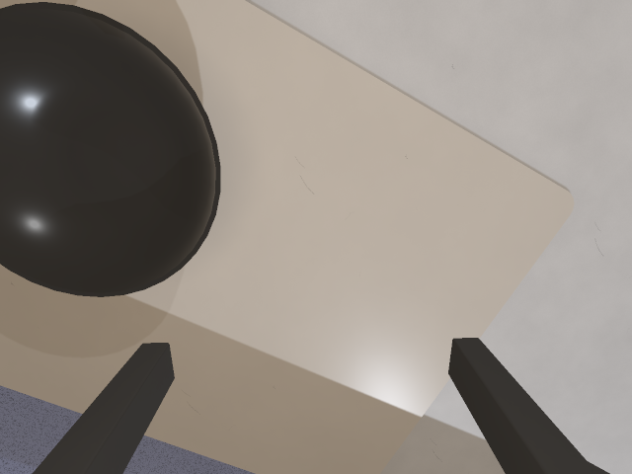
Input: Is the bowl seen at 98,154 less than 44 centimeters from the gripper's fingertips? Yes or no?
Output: Yes.
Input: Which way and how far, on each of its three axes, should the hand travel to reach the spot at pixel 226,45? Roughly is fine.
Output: 5 centimeters to the left, then 13 centimeters up, then 15 centimeters forward.
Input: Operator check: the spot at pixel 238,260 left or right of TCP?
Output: Left.
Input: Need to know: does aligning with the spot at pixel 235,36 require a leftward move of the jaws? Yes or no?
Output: Yes.
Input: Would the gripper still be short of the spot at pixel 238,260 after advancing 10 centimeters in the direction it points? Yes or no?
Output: Yes.
